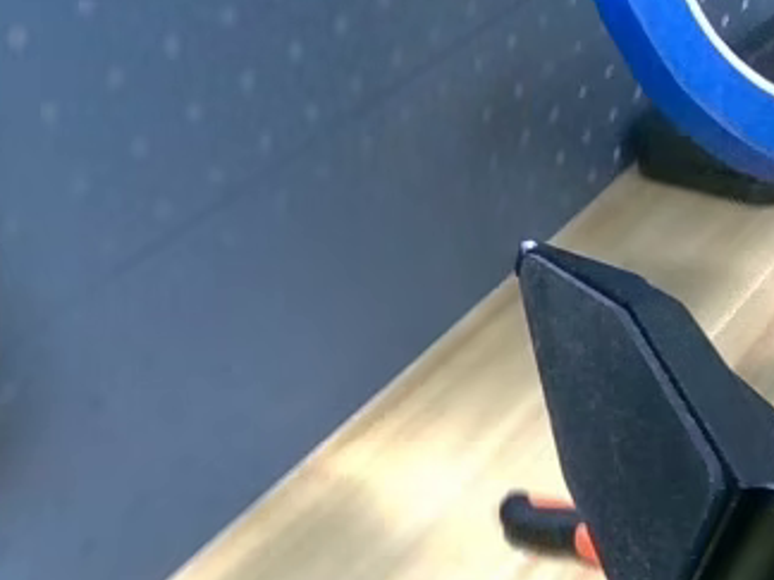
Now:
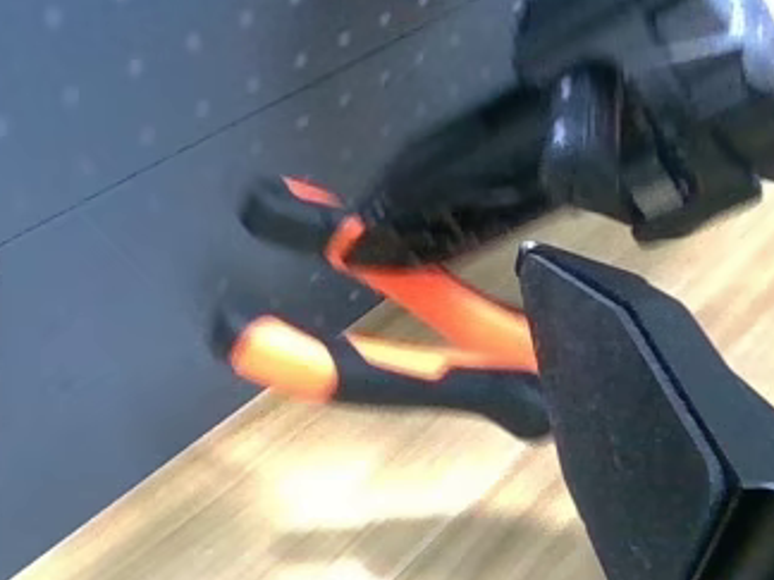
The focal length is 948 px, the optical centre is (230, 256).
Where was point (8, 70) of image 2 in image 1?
[75, 130]
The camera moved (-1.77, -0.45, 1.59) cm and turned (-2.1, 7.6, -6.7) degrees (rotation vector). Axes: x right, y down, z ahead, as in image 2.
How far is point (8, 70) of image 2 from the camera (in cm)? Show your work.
Same point in image 1: (75, 130)
Lens distortion: small
With the camera's turn undone = (75, 130) rotated by (2.1, -7.6, 6.7) degrees = (-40, 65)
Disparity in x = -40 − 8 = -48 px
Pixels from centre = -40 − 230 = -270 px
Depth = (focal length × move right − pixels from centre × move ahead) / disparity = (948 × (-1.77) − (-270) × 1.59) / (-48) = (-1677.96 − (-429.3)) / (-48) = -1248.66 / (-48) = 26.0 cm
